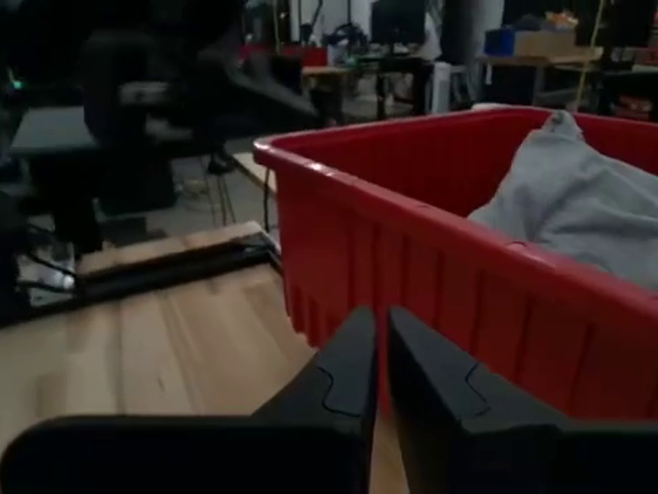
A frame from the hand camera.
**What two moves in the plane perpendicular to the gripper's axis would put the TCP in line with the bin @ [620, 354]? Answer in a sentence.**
Along its own axes, the gripper should go toward the bin by 11.2 cm to the right and 5.5 cm down.

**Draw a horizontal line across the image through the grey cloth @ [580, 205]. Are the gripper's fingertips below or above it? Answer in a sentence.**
The gripper's fingertips appear below the grey cloth @ [580, 205] in the image.

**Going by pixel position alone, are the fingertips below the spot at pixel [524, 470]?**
No.

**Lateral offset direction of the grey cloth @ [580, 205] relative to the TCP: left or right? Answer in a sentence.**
The grey cloth @ [580, 205] is positioned to the gripper's right.

